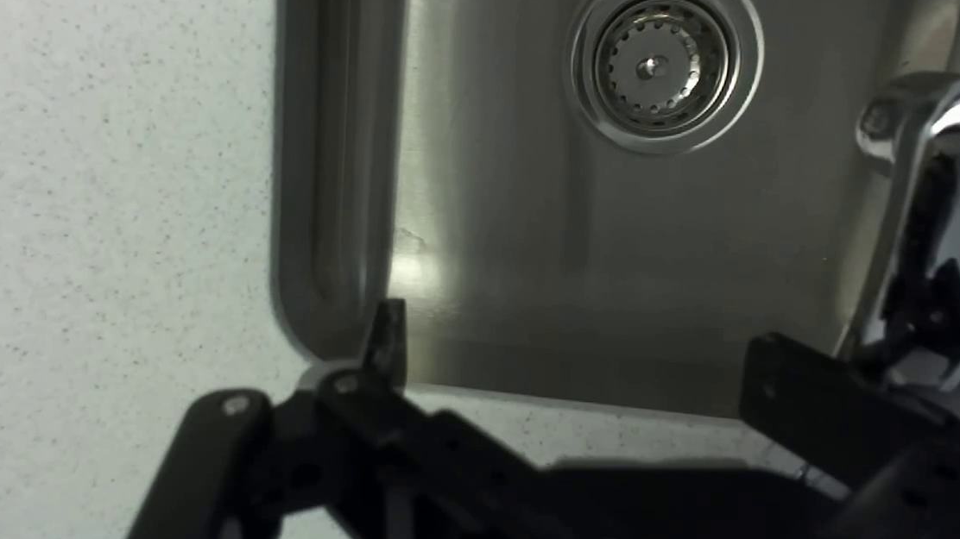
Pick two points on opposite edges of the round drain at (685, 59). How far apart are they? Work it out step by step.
Actual span ≈ 11.6 cm
Endpoints: (571, 59), (761, 59)
Span in the image = 761 - 571 = 190 px
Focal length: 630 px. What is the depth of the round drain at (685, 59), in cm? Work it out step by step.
Depth = focal length × actual span / span in the image = 630 × 11.6 / 190 = 38.5 cm
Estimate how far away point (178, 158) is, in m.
0.267
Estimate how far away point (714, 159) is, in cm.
40.3
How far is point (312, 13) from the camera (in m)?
0.308
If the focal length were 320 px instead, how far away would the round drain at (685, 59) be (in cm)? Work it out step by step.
Depth = focal length × actual span / span in the image = 320 × 11.6 / 190 = 19.5 cm
